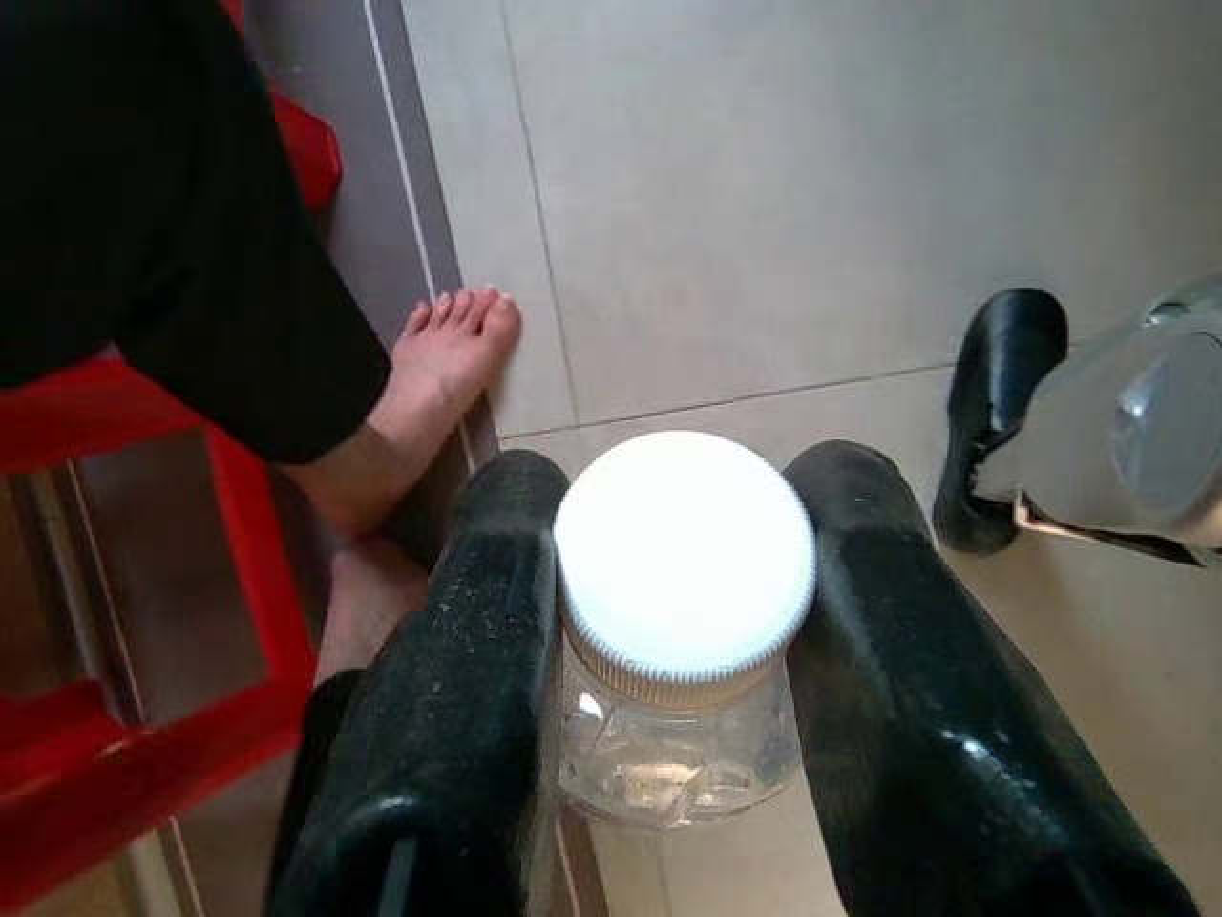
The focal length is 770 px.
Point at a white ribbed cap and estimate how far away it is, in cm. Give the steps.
Location: (684, 539)
Opposite edges: (672, 433), (704, 706)
Apparent span = sqrt((704 - 672)^2 + (706 - 433)^2) = 275 px
True span: about 2.9 cm
Depth = focal length * true span / apparent span = 770 * 2.9 / 275 = 8.1 cm
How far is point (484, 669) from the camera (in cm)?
6.1
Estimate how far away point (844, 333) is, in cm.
62.1
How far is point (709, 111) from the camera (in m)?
0.611
